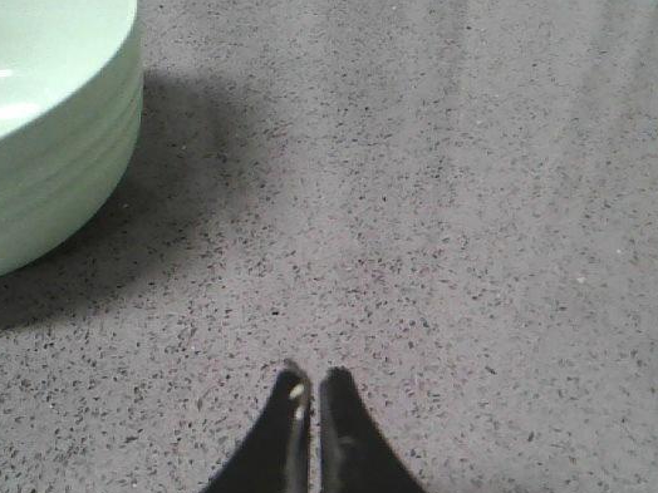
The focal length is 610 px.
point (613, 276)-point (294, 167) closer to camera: Point (613, 276).
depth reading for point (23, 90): 13.5 in.
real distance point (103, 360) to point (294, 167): 5.5 in.
